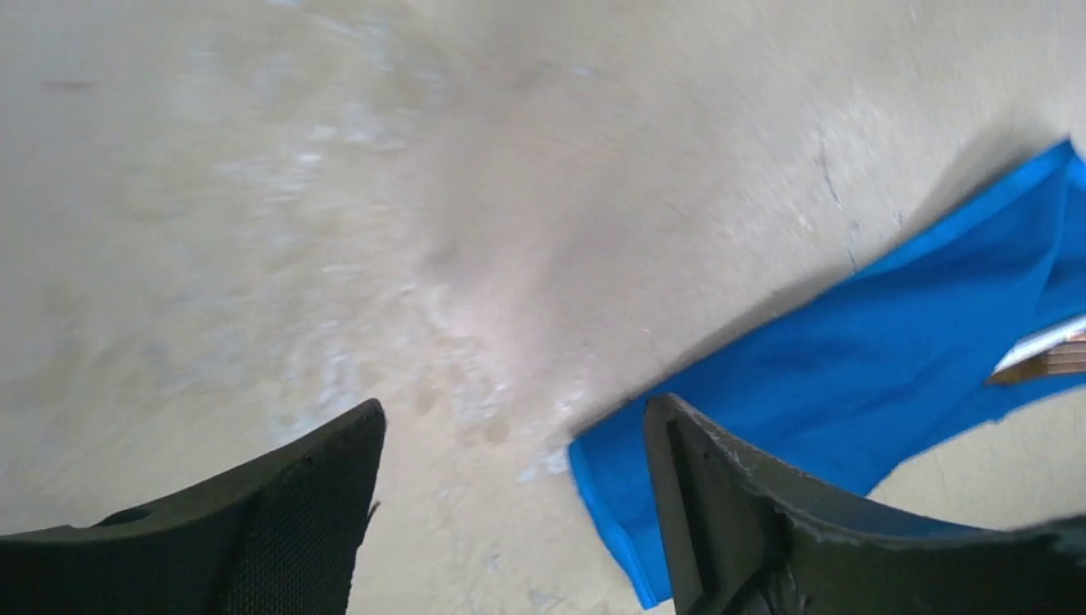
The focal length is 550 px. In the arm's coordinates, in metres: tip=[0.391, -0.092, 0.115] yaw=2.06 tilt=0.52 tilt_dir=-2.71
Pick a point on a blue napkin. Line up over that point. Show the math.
Blue napkin: at (847, 385)
Going straight down, the gripper lands at: (526, 296)
Error right in the image ≈ 0.141 m
Error up in the image ≈ -0.035 m
Image right, in the arm's axes = (cos(yaw), sin(yaw)) = (cos(2.06), sin(2.06)) = (-0.470, 0.883)
Image up, in the arm's axes = (-sin(yaw), cos(yaw)) = (-0.883, -0.470)
Move = error right * image right + error up * image up = 0.141 * (-0.470, 0.883) + (-0.035) * (-0.883, -0.470) = (-0.035, 0.141) m
Goal = tip + move = (0.391, -0.092) + (-0.035, 0.141) = (0.356, 0.049) m
Length of the move = sqrt((-0.035)^2 + 0.141^2) = 0.145 m
Lined up before the move (within 0.02 m)? 0.145 >= 0.02, so no
